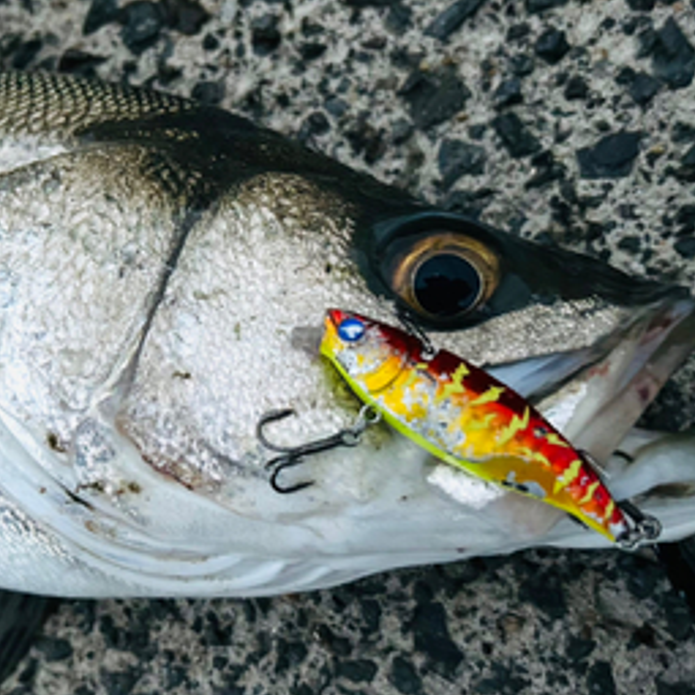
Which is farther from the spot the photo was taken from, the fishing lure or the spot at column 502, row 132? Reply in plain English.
I think the spot at column 502, row 132.
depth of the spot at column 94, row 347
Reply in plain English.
Around 9.9 in.
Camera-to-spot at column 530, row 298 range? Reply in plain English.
Its depth is about 9.3 in.
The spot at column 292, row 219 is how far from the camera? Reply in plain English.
Estimated at 9.9 in.
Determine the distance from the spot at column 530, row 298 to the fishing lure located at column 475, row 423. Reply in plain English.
I'd say 1.1 in.
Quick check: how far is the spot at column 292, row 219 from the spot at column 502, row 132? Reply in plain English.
~3.8 in
